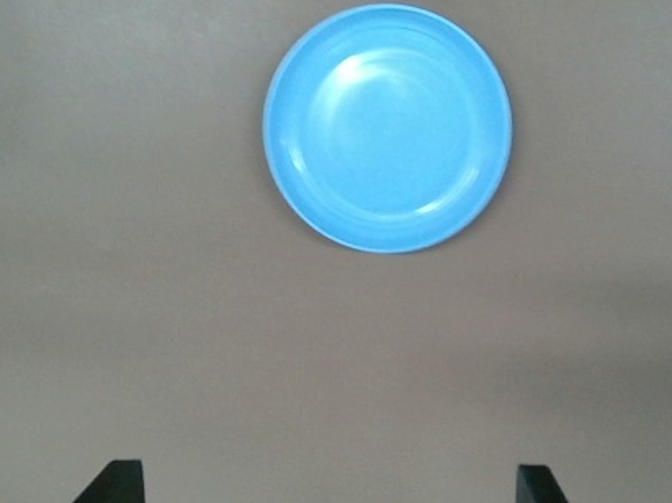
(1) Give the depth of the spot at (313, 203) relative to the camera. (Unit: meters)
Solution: That's 0.542 meters.
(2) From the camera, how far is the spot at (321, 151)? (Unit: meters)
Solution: Its depth is about 0.537 meters.
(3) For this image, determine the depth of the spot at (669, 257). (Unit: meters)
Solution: I'd estimate 0.527 meters.
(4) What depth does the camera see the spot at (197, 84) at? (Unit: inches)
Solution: Somewhere near 21.6 inches.
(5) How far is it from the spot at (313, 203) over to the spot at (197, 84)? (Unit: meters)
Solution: Best guess: 0.143 meters.
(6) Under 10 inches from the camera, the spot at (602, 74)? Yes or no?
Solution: No.
